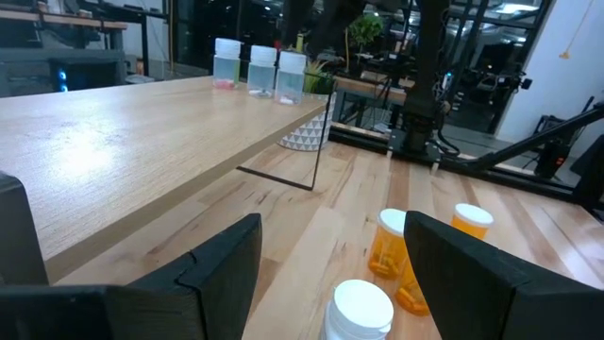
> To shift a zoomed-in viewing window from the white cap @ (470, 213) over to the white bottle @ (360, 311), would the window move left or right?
left
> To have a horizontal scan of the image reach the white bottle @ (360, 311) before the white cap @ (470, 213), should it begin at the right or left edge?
left
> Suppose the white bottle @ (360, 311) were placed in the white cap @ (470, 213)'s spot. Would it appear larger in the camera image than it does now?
no
